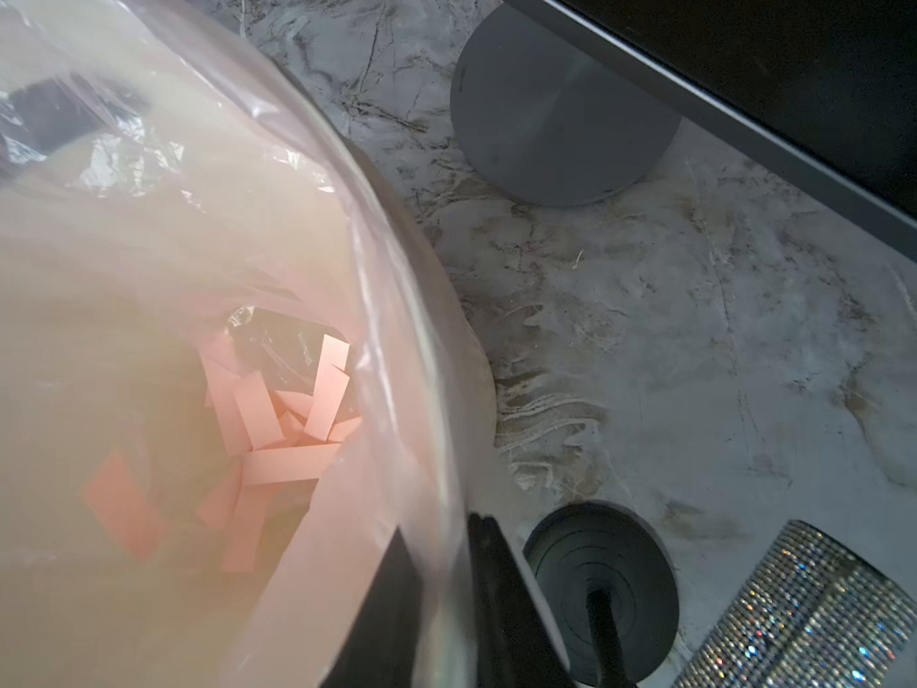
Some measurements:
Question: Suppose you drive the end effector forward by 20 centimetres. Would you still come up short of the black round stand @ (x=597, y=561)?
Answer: no

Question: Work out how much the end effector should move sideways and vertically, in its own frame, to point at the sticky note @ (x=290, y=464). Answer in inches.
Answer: Go 4.3 inches left and 5.9 inches down.

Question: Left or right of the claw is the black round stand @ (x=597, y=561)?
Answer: Right for the black round stand @ (x=597, y=561).

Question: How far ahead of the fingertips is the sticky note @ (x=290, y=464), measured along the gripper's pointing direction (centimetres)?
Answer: The sticky note @ (x=290, y=464) is 15.9 centimetres ahead.

